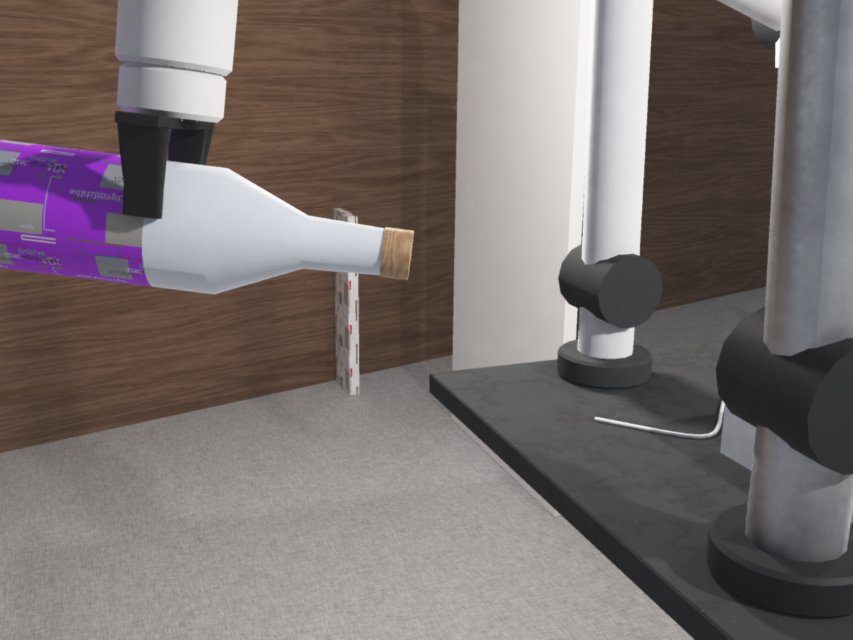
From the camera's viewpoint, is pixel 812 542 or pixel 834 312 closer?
pixel 834 312

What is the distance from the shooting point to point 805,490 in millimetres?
745

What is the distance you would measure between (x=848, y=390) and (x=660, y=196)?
443.9cm

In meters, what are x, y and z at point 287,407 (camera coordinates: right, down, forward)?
(-0.542, 0.342, 3.701)

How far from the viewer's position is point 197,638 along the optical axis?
88.22 inches

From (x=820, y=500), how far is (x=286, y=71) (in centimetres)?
313.6

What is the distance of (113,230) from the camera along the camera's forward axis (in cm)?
53.5

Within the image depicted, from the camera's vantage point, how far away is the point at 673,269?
5.181m

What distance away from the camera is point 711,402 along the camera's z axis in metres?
1.207

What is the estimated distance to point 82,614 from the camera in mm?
2332

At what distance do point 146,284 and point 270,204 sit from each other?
0.291ft

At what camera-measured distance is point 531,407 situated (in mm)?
1186

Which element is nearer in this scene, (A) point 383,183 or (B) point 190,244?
(B) point 190,244

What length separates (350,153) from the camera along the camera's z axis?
12.516 ft

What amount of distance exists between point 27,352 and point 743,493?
2.833 m

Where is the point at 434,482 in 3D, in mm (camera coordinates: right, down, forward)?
(26, 525, 3069)

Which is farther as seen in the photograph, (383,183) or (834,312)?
(383,183)
